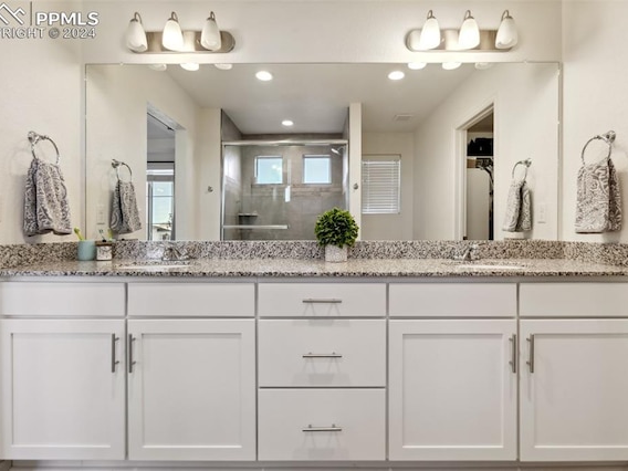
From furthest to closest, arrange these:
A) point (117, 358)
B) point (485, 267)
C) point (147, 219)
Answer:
1. point (147, 219)
2. point (485, 267)
3. point (117, 358)

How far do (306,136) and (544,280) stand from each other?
1.31 meters

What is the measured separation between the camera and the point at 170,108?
194 centimetres

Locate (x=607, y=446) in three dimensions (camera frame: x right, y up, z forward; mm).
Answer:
(1180, -847, 1390)

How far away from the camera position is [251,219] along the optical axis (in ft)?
6.31

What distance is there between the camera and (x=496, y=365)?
139cm

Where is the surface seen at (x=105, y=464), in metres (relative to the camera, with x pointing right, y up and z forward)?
(-0.88, -0.97, 1.46)

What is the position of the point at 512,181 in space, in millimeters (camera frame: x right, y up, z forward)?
(1103, 298, 1920)

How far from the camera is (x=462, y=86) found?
75.1 inches

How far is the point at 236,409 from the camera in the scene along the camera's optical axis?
4.57 feet

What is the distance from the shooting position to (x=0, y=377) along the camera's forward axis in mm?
1389

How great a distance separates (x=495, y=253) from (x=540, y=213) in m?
0.33

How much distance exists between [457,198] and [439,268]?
0.62m

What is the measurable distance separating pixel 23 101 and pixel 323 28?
4.89ft

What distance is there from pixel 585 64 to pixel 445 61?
67 cm

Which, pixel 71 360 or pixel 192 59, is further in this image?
pixel 192 59

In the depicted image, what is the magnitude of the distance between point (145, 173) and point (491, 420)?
2074 millimetres

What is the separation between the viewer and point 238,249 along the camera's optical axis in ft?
6.29

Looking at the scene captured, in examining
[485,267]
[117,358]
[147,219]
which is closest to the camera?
[117,358]

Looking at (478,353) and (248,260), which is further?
(248,260)

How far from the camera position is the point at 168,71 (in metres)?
1.91

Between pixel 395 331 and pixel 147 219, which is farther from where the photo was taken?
pixel 147 219

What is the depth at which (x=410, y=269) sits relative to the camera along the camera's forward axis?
1444mm
